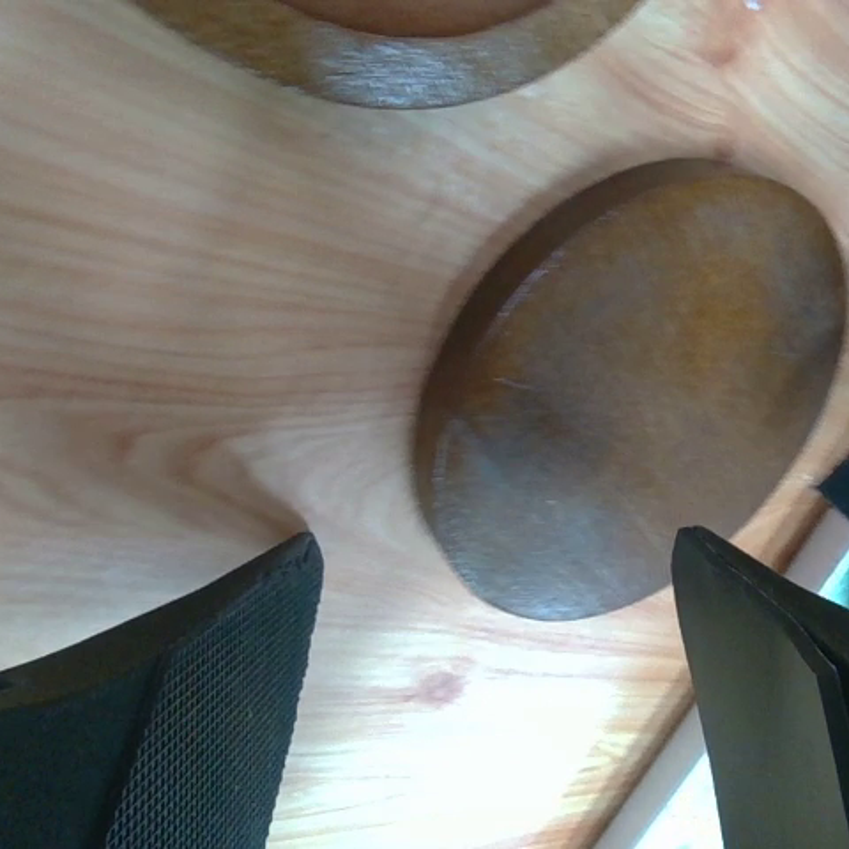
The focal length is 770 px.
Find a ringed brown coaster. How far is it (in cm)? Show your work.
Location: (628, 384)
Edge pixels: (450, 562), (808, 204)
Size in the image = sqrt((808 - 450)^2 + (562 - 204)^2) = 506 px
Physical size ≈ 10.5 cm
Distance from the camera = focal length * physical size / size in the image = 770 * 10.5 / 506 = 16.0 cm
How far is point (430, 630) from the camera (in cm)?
18.2
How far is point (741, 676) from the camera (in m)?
0.10
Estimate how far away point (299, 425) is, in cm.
13.6
